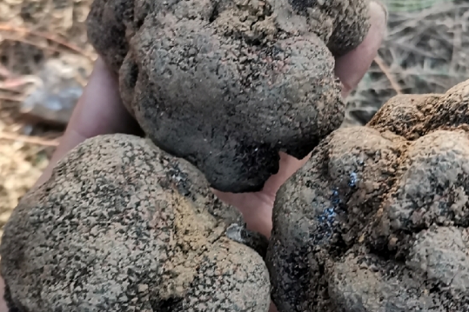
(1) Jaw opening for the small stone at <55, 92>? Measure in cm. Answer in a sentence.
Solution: From the image, the width of the small stone at <55, 92> is estimated at 2.8 cm.
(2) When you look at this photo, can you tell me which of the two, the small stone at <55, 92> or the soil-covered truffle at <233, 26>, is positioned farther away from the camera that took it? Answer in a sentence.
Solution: Looking at the small stone at <55, 92> and the soil-covered truffle at <233, 26>, the one further back is the small stone.
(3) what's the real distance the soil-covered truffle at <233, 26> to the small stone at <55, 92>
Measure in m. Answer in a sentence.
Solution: A straight line from the soil-covered truffle at <233, 26> to the small stone at <55, 92> would be 0.163 m long.
